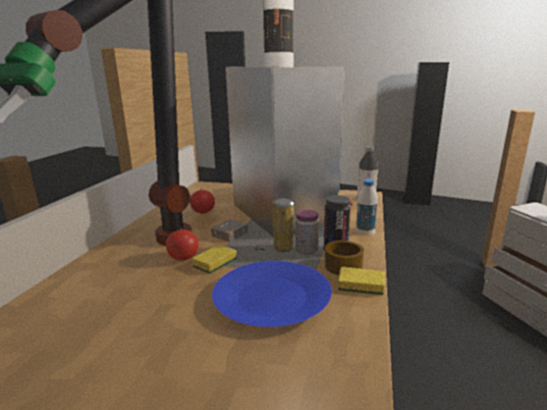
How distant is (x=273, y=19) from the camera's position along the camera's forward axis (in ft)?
3.610

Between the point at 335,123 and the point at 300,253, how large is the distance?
1.228 ft

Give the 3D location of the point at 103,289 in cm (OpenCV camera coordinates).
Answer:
(-37.4, 18.8, 85.6)

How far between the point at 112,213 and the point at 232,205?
0.396 metres

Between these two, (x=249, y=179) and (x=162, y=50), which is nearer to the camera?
(x=162, y=50)

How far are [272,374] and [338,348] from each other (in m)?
0.126

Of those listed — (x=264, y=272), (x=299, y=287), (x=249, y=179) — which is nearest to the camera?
(x=299, y=287)

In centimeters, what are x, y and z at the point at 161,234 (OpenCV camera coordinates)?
(-30.3, 8.2, 104.8)

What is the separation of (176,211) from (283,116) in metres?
0.378

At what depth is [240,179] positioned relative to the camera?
1.262m

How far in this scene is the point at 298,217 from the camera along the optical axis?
96.6 centimetres

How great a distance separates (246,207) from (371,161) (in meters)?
0.467

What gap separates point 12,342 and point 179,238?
0.377 meters

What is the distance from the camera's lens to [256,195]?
1155 mm

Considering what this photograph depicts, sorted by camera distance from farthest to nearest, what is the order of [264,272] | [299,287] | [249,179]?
[249,179] → [264,272] → [299,287]

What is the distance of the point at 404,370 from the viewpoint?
5.338 feet

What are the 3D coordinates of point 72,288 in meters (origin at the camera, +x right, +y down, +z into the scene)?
(-0.446, 0.186, 0.863)

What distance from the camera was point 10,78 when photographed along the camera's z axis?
72.6 cm

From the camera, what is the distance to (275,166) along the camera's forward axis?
40.05 inches

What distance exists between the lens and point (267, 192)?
3.543ft

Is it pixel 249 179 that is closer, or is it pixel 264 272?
pixel 264 272

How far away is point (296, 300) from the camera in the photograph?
78.9 cm
